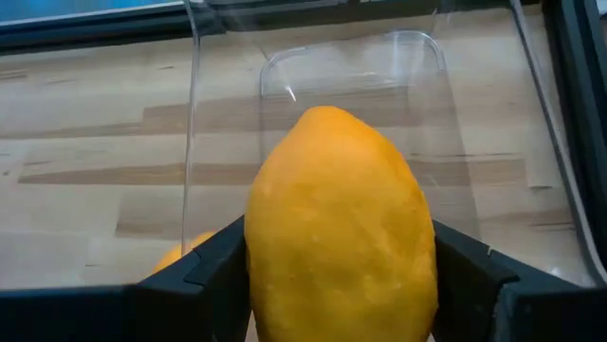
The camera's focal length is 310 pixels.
Question: does the smooth orange fruit at [339, 228] fall within 5 cm of gripper tips
(yes/no)
Answer: yes

